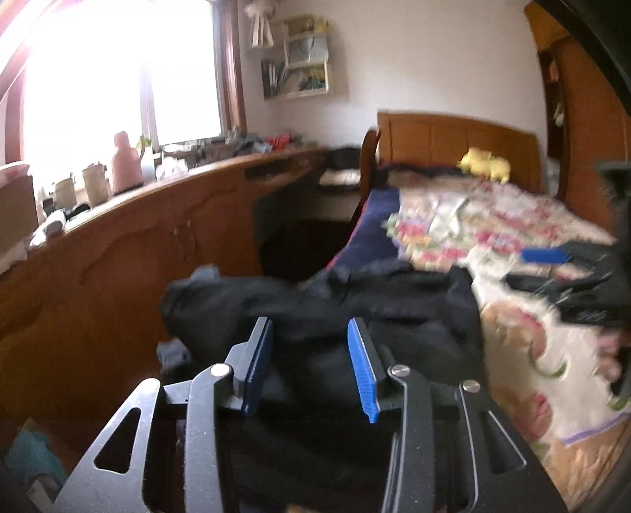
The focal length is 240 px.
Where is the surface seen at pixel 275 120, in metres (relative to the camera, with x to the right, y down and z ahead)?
(-0.275, -1.202, 1.757)

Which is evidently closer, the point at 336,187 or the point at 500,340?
the point at 500,340

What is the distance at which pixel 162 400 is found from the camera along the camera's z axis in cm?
6.0

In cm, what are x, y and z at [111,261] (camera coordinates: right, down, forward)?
(-43.8, -1.1, 41.2)

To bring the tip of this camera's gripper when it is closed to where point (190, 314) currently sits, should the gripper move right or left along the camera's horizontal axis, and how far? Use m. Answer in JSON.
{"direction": "left", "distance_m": 0.082}

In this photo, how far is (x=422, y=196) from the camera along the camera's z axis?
1.042 m

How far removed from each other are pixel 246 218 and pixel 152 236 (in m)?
0.413

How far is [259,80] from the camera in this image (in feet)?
4.747

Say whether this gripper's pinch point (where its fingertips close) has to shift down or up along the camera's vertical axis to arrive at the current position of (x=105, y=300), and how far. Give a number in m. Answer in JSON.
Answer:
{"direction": "down", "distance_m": 0.041}

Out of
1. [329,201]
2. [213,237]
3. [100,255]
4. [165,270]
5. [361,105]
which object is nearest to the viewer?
[100,255]

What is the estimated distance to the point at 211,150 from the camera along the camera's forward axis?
3.440ft

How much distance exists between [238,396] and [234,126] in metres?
1.634

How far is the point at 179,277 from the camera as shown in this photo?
0.614 meters

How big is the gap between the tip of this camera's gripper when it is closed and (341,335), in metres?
0.034

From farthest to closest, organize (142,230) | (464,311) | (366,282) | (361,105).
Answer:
(361,105) > (142,230) > (366,282) > (464,311)

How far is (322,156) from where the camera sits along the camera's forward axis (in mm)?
1643

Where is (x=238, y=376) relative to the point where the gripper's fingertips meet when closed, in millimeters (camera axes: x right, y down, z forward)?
(-24, 2, -56)

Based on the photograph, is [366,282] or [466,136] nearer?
[366,282]

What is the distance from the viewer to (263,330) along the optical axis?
4.09 inches

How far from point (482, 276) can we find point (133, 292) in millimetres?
812

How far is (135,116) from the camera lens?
76.9 cm

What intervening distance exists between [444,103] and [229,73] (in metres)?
1.553

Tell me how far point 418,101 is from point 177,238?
1.860 metres

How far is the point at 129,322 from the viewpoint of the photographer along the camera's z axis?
46.6cm

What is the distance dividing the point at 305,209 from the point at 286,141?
56.6 centimetres

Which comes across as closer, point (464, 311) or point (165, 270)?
point (464, 311)

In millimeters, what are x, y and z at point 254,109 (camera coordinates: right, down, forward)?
(-396, -1150, 1494)
